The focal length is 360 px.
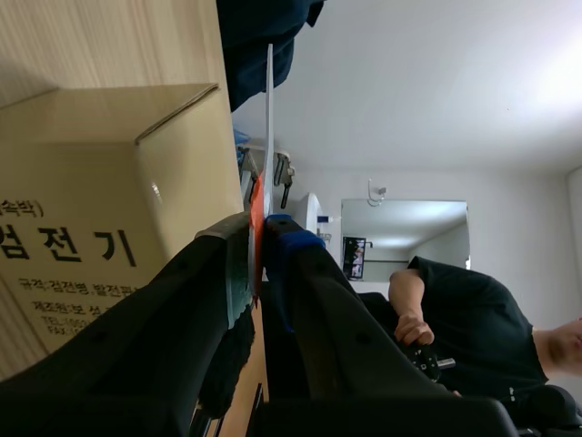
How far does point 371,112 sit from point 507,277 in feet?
4.910

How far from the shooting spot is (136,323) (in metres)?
0.066

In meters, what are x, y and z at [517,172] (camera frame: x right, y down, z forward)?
(1.502, -0.298, 2.391)

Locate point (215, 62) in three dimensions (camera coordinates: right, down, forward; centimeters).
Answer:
(-11.0, -21.0, 48.3)

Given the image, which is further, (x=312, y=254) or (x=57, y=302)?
(x=57, y=302)

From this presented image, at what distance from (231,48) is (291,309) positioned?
0.571m

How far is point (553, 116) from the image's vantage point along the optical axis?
1.734 metres

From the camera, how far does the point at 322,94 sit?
176.0cm

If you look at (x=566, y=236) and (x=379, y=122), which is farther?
(x=566, y=236)

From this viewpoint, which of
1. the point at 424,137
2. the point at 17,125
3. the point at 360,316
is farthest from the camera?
the point at 424,137

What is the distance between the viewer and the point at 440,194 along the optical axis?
252.2 cm

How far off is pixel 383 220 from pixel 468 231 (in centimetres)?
67.4

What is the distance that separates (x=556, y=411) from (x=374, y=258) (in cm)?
245.6

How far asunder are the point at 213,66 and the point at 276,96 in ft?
4.559

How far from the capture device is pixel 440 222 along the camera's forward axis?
9.252 ft

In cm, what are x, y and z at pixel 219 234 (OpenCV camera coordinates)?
(-2.3, 0.5, 10.5)

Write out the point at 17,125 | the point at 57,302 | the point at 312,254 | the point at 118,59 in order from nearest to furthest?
the point at 312,254
the point at 17,125
the point at 57,302
the point at 118,59

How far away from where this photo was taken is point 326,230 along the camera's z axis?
264.6cm

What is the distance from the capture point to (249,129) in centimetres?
212.9

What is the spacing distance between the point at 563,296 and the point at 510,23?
190.8 cm

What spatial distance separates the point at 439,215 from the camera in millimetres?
2705

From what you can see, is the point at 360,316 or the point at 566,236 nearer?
the point at 360,316

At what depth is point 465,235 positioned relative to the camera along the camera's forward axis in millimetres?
2508
